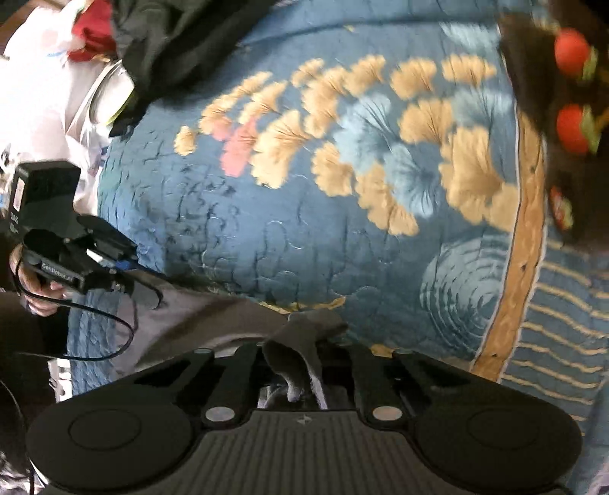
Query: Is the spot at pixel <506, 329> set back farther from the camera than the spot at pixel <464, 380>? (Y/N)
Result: Y
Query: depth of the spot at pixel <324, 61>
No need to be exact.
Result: 18 cm
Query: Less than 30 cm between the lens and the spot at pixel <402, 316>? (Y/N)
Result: Y
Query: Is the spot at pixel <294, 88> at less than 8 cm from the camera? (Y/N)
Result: N
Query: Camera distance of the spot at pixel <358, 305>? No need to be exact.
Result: 17 cm
